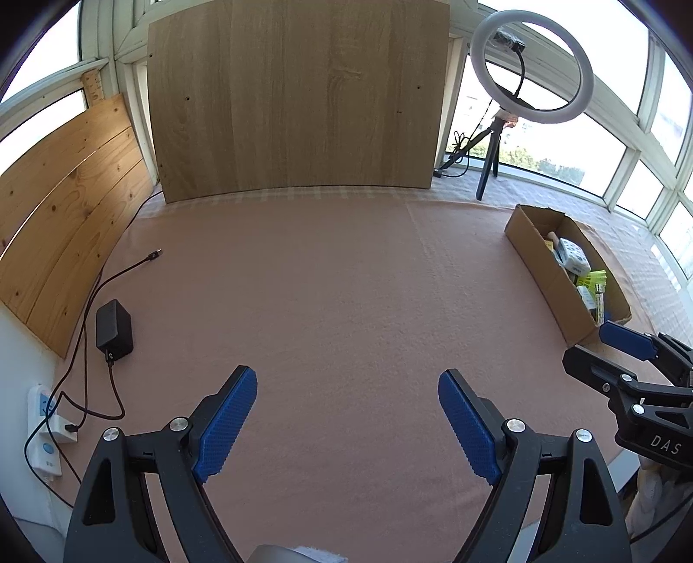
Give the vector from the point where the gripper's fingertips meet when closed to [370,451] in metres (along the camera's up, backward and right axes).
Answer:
(-0.109, -0.085, 0.021)

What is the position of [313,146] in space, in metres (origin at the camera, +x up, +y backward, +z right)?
(0.268, -0.424, -0.062)

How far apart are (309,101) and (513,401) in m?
0.532

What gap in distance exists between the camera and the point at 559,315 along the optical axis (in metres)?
0.307

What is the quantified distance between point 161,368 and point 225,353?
8.6 centimetres

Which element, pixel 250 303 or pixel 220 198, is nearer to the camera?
pixel 250 303

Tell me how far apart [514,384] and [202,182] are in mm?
608

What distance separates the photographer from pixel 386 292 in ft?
1.083

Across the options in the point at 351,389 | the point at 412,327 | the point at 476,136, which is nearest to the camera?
the point at 351,389

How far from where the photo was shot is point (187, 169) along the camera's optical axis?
1.335 ft

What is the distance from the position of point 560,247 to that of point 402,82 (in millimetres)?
410

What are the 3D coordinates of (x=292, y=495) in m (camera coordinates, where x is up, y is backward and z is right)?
(-0.177, -0.185, -0.049)

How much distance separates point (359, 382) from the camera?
258 mm

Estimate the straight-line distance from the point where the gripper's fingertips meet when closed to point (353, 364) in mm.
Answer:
144

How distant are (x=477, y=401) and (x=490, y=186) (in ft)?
2.108

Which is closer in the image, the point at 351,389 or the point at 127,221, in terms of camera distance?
the point at 351,389

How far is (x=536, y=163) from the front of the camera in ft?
2.011

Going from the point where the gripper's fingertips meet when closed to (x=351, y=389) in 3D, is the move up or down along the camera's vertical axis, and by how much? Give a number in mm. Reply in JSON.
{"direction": "down", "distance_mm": 58}

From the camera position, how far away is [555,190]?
0.637 m

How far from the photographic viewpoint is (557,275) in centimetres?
30.5

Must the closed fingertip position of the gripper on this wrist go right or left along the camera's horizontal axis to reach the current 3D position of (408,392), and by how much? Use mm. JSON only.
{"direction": "right", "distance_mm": 62}

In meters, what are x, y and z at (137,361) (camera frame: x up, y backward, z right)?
(-0.080, -0.243, -0.256)

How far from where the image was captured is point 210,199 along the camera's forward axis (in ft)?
1.464

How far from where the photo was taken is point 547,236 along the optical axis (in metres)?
0.422

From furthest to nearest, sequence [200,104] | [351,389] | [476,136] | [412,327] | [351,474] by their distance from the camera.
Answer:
1. [476,136]
2. [200,104]
3. [412,327]
4. [351,389]
5. [351,474]

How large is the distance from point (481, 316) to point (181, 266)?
0.424m

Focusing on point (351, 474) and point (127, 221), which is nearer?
point (351, 474)
